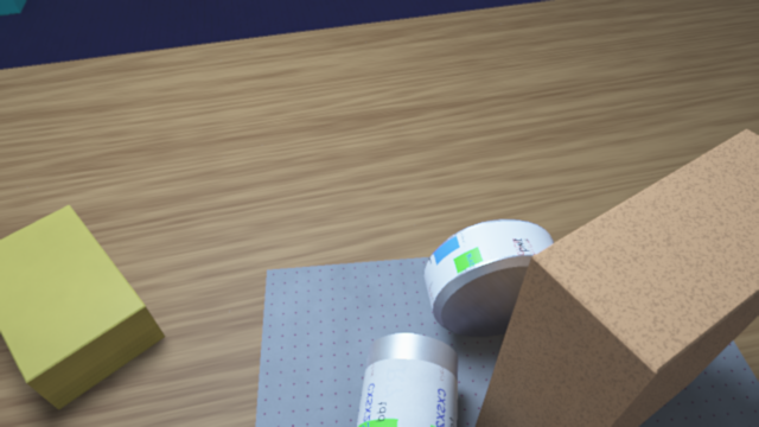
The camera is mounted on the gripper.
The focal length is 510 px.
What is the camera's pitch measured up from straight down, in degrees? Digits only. 42
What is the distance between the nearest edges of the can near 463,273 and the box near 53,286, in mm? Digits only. 175
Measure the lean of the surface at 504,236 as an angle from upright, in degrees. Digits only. 90
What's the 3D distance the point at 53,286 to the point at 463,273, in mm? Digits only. 260
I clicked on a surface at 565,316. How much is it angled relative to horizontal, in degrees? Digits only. 90
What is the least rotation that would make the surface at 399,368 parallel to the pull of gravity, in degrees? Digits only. 76
